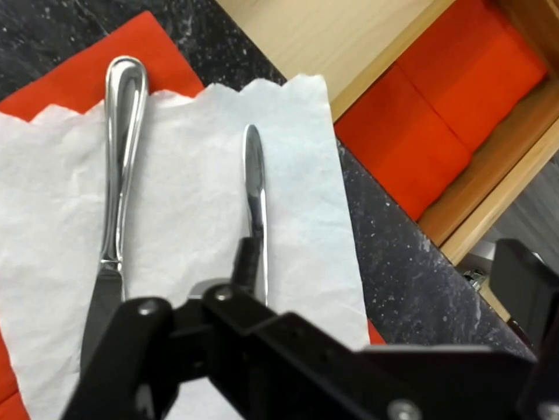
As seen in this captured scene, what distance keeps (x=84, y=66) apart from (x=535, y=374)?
0.24 meters

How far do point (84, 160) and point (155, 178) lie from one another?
0.122ft

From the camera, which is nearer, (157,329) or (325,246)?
(157,329)

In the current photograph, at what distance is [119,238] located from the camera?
0.24 m

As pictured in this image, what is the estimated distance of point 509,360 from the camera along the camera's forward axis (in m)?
0.09

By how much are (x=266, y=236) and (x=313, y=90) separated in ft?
0.30

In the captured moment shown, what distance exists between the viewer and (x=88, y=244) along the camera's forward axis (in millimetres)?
238

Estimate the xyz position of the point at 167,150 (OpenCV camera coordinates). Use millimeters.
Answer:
(-62, -33, 242)

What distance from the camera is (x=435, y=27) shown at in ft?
1.38

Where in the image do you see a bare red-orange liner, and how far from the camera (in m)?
(430, 116), 0.426 m

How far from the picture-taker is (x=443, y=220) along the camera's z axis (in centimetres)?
41.2

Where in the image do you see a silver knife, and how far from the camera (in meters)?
(119, 151), 0.234 meters

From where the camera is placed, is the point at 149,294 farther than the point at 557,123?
No

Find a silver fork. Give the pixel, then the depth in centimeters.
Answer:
(254, 166), 25.1 centimeters

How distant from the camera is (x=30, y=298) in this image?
23.5 cm

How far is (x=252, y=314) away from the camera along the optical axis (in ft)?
0.34

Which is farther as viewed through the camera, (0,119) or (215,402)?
(215,402)

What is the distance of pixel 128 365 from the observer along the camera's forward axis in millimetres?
88

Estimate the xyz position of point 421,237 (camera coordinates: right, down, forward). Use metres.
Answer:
(0.094, 0.018, 0.277)

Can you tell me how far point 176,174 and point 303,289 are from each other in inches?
4.02
